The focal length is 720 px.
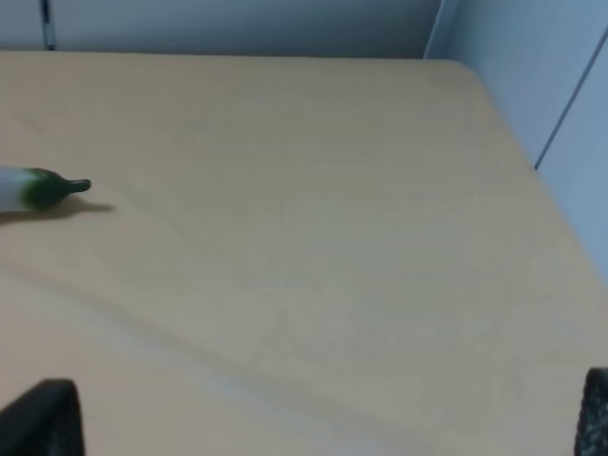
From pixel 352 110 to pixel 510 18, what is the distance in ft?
0.569

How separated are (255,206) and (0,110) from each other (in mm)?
229

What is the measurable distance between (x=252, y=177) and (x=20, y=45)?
29.1 centimetres

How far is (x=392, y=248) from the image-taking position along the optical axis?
52.9 cm

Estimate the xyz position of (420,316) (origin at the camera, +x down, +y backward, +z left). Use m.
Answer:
(0.060, -0.486, -0.079)

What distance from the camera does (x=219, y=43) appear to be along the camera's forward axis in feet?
2.446

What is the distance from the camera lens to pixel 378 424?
0.425 metres

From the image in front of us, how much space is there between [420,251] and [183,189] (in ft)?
0.608

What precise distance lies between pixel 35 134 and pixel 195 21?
0.222m

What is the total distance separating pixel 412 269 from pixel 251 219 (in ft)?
0.409

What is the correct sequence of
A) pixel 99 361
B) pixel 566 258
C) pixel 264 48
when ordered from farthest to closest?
pixel 264 48
pixel 566 258
pixel 99 361

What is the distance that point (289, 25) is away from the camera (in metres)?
0.752

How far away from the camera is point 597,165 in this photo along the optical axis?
542 mm

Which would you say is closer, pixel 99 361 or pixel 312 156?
pixel 99 361

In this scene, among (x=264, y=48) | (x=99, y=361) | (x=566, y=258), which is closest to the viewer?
(x=99, y=361)

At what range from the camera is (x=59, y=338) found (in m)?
0.442

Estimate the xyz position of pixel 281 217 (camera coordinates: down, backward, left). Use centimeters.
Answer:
(-0.8, -54.0, 1.7)

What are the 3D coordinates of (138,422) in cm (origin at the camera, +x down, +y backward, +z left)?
(11.0, -40.9, 9.4)

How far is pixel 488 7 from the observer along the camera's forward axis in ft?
2.338

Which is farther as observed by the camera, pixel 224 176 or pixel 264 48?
pixel 264 48

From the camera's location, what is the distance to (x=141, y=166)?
0.563 meters

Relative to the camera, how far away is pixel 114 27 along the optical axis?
0.704 metres

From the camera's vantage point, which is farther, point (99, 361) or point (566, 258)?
point (566, 258)
